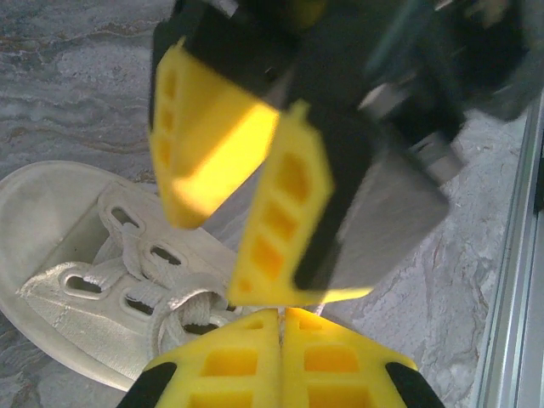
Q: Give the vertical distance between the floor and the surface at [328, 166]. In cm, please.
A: 18.3cm
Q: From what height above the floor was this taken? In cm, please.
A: 23.1cm
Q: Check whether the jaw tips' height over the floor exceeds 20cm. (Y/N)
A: N
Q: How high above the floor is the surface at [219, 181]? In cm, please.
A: 11.5cm
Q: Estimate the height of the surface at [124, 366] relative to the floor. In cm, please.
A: 4.2cm
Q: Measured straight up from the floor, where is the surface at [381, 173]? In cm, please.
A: 18.9cm
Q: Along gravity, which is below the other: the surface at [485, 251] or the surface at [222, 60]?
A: the surface at [485, 251]
